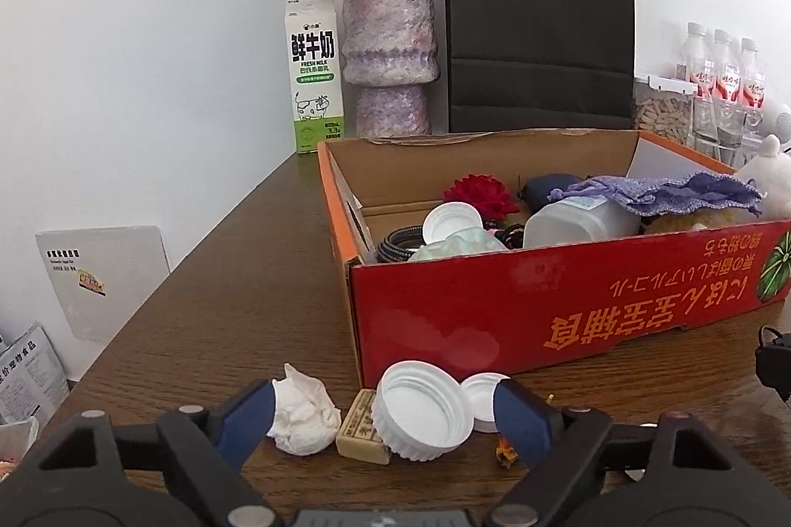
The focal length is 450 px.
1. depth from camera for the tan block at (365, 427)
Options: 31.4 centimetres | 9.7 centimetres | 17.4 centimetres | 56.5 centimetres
17.4 centimetres
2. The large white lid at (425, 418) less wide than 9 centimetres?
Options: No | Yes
Yes
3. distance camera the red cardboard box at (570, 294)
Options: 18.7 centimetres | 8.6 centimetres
18.7 centimetres
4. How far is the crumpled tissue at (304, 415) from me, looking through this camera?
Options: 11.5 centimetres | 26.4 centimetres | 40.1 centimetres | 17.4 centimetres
17.4 centimetres
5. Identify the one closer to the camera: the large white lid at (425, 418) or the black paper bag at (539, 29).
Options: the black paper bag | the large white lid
the large white lid
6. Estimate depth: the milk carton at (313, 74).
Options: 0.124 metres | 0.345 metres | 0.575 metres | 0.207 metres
0.575 metres
